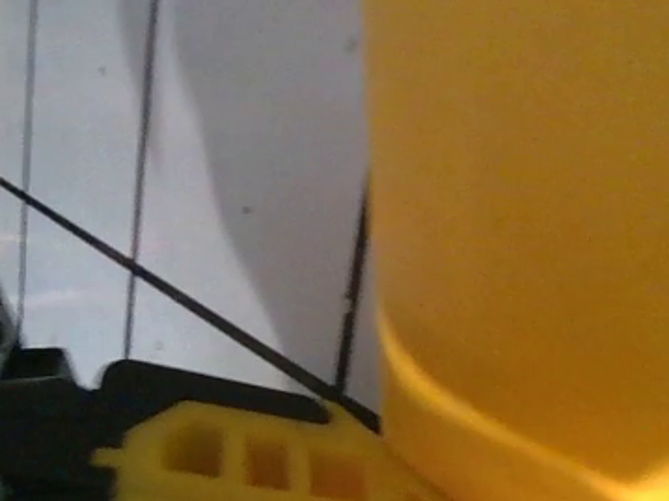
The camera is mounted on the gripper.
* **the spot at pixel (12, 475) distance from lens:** 10.6 cm
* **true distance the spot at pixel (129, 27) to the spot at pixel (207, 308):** 9.1 cm
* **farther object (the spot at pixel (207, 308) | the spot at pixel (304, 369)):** The spot at pixel (207, 308)
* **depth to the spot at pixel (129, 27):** 22.5 cm
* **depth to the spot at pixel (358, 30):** 14.7 cm
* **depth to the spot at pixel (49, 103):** 28.0 cm
